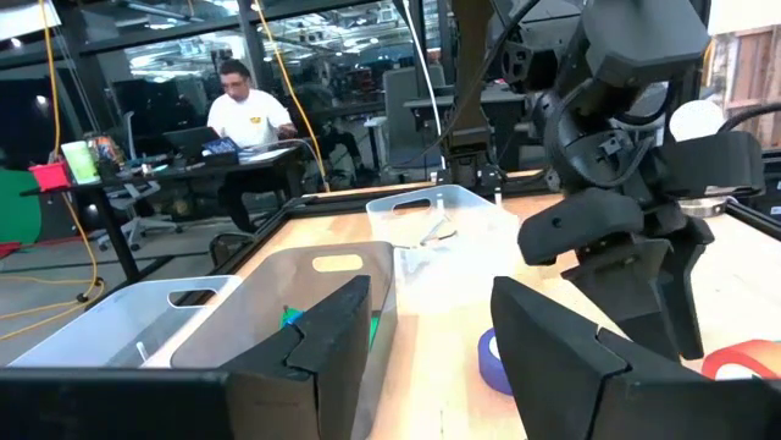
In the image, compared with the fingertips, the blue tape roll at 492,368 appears lower.
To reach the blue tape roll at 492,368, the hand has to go right.
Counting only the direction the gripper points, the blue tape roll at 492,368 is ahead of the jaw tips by 6.4 in.
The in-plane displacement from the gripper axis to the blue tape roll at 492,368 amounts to 2.7 in to the right and 6.4 in down.
